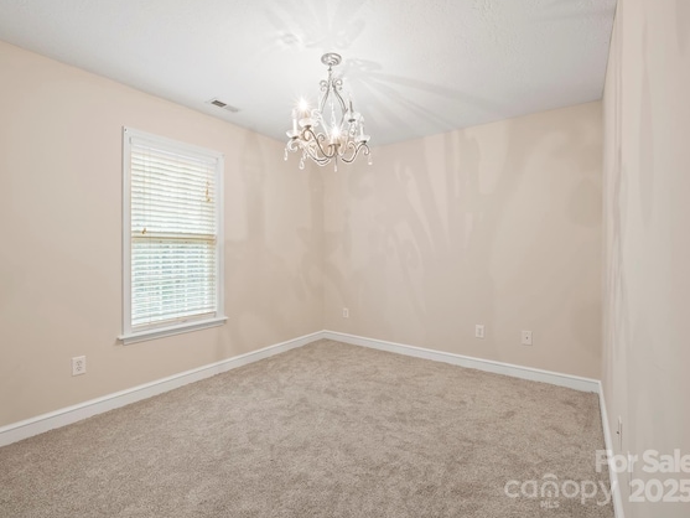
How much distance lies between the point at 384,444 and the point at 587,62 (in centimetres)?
283

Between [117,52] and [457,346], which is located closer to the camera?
[117,52]

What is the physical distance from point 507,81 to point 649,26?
67.5 inches

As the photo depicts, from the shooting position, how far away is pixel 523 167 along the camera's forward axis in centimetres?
339

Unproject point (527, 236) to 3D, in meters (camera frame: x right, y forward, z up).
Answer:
(1.68, 3.39, 0.21)

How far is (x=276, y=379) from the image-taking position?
3.29m

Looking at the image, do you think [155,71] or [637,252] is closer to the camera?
[637,252]

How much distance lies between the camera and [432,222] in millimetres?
3902

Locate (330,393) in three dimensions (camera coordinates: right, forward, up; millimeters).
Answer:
(-131, 2995, -1129)

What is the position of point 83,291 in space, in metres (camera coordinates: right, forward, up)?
(-1.91, 2.51, -0.24)

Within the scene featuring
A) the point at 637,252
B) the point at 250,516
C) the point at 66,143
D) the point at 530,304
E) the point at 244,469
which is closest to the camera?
the point at 637,252

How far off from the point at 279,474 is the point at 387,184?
3.20 meters

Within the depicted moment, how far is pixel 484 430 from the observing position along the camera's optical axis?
2.41m

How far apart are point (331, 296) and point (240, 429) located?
97.5 inches

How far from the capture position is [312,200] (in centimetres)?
458

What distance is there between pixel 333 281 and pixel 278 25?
3124mm

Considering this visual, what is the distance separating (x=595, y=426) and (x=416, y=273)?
2023 mm

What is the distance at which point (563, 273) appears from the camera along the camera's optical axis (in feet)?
10.6

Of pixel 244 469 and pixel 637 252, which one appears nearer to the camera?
pixel 637 252

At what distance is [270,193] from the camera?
4014 mm

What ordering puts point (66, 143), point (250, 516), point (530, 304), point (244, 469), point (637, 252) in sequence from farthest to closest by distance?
point (530, 304) > point (66, 143) > point (244, 469) > point (250, 516) > point (637, 252)

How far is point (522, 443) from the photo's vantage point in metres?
2.26

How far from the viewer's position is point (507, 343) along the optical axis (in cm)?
352
